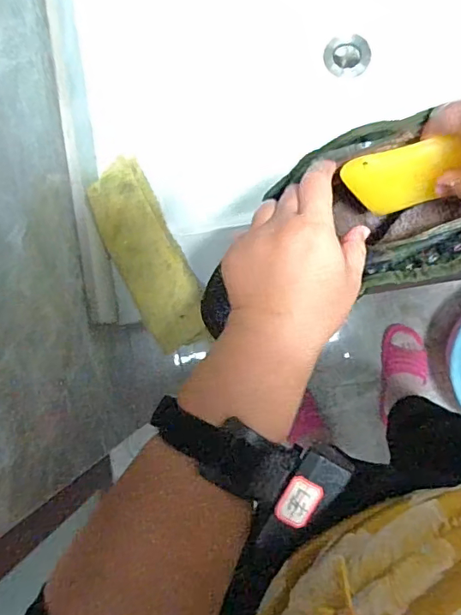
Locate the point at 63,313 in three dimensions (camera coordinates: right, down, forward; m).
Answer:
(-0.133, 0.004, 0.390)

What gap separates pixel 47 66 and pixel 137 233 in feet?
0.538

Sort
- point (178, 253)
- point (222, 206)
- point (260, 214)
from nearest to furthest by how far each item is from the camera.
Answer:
point (260, 214) → point (178, 253) → point (222, 206)

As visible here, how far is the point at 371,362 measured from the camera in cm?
125.3

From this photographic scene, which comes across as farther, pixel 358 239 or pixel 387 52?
pixel 387 52

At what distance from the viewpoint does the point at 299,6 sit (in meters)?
0.592

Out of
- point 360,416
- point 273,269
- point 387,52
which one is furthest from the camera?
point 360,416

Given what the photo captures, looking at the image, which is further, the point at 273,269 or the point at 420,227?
the point at 420,227

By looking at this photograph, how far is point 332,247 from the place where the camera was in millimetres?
306

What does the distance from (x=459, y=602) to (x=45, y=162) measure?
0.401 m

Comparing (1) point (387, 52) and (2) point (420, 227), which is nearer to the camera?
(2) point (420, 227)

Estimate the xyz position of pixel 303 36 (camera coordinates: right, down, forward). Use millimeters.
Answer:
(91, -337, 608)

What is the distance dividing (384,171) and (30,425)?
0.292m

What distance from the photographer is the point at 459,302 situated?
122.9 cm

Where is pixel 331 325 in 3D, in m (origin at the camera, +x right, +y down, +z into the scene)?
(0.064, 0.012, 0.309)

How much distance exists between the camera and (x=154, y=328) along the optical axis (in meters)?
0.470

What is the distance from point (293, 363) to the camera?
29.3 cm

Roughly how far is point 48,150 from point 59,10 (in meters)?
0.171

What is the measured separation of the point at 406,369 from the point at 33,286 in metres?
1.027

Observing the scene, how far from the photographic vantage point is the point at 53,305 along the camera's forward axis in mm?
374

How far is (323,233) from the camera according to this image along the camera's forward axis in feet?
0.985

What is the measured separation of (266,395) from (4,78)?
0.971 feet

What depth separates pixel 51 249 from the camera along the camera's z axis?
389 millimetres
